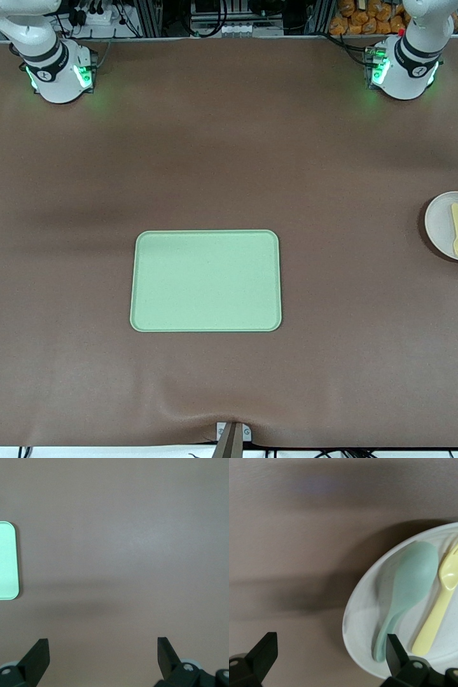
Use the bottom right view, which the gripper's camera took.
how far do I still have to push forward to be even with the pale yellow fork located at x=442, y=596 Approximately 2.9 cm
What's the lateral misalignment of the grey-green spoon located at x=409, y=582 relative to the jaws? 6.8 cm right
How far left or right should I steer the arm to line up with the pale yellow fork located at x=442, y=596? 11.3 cm right
